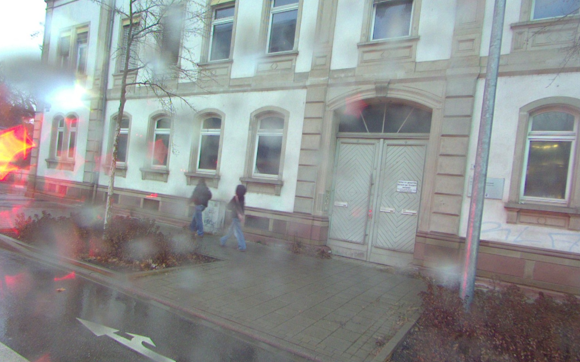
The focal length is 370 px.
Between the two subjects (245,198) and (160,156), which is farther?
(160,156)

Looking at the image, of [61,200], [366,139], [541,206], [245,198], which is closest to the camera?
[541,206]

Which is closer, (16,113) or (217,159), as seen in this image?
(217,159)

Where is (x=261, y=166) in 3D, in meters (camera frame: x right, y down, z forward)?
(-0.87, -0.42, 11.12)

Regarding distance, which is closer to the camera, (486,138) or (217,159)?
(486,138)

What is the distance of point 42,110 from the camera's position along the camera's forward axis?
17420 millimetres

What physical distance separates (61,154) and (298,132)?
1207 cm

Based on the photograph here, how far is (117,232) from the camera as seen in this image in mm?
7114

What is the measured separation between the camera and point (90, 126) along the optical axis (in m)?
15.2

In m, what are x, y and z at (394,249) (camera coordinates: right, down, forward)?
(2.63, 1.66, 9.23)

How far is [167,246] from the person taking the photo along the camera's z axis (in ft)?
24.4

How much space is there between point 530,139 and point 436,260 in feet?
10.2

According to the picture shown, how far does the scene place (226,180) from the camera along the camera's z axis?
11631 millimetres

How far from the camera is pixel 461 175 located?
8.21 metres

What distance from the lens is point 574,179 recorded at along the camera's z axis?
732 centimetres

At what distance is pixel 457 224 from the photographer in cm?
811

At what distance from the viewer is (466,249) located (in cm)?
802

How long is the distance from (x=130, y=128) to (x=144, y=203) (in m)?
3.01

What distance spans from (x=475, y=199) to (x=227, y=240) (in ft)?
19.3

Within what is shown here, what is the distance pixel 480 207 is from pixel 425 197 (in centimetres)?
115

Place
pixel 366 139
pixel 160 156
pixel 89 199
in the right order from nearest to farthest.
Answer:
pixel 366 139 → pixel 160 156 → pixel 89 199

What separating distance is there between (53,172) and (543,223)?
60.8 ft

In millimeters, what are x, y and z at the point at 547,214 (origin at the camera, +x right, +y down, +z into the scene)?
(5126, 653, 7394)
